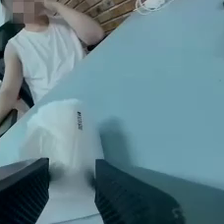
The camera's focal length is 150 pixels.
Operator: Which has the larger distance to the camera, point (156, 99) or point (68, 189)? Use a full sentence.
Robot: Of point (156, 99) and point (68, 189), the one farther from the camera is point (156, 99).
Operator: How far from the camera would you say point (191, 77) is? (in inches) Use a full sentence.
Robot: The distance between the lens and point (191, 77) is 7.2 inches.
Operator: Next, the distance between point (191, 77) and point (147, 42). (in inches) Use a full sentence.
Robot: The distance of point (191, 77) from point (147, 42) is about 6.8 inches.
